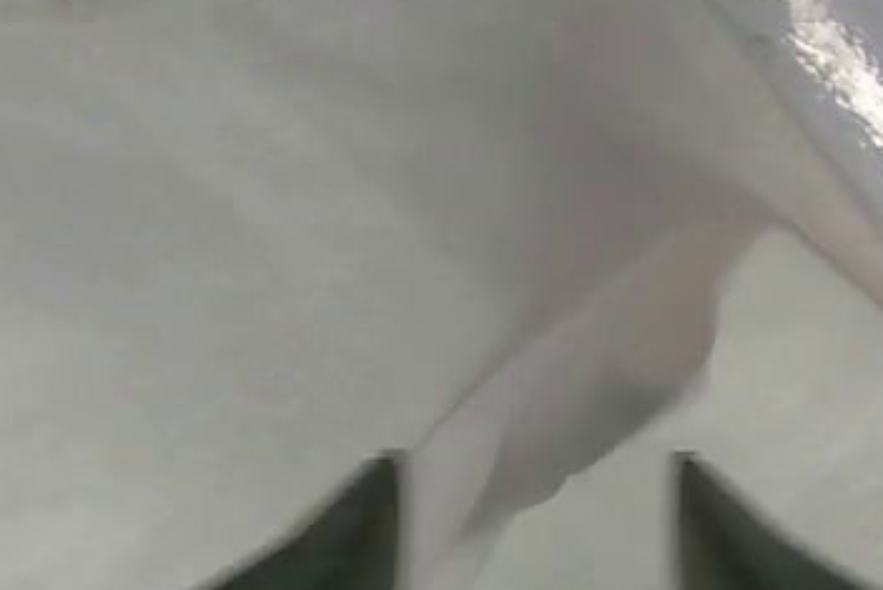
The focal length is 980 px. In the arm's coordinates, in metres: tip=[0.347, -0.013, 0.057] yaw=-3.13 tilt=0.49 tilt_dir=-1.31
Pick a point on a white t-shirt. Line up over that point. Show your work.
White t-shirt: at (249, 119)
Where the gripper would land: (568, 367)
Error right in the image: about -0.057 m
Error up in the image: about 0.048 m
Image right, in the arm's axes = (cos(yaw), sin(yaw)) = (cos(-3.13), sin(-3.13)) = (-1.000, -0.012)
Image up, in the arm's axes = (-sin(yaw), cos(yaw)) = (0.012, -1.000)
Move = error right * image right + error up * image up = -0.057 * (-1.000, -0.012) + 0.048 * (0.012, -1.000) = (0.058, -0.047) m
Target = tip + move = (0.347, -0.013) + (0.058, -0.047) = (0.405, -0.060) m
Distance to move = sqrt(0.058^2 + (-0.047)^2) = 0.075 m
Lined up before moving (within 0.02 m)? 0.075 >= 0.02, so no
